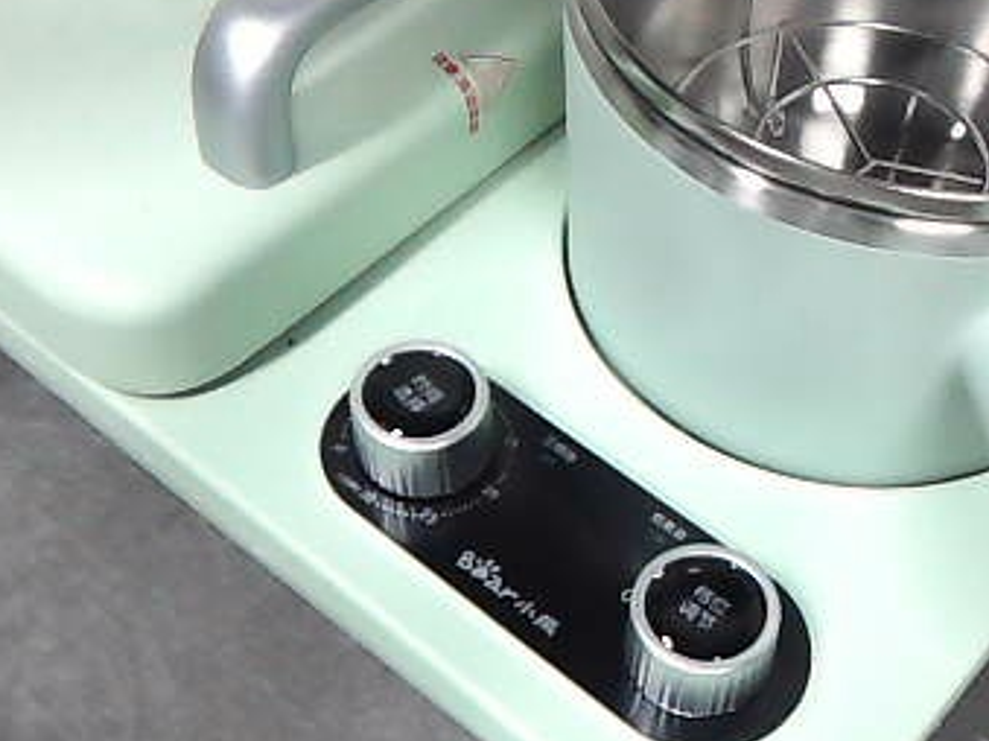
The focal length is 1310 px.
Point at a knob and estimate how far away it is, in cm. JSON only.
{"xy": [704, 605], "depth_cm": 28.4}
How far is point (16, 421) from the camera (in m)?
0.398
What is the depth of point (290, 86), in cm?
31.3
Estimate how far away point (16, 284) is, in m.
0.322
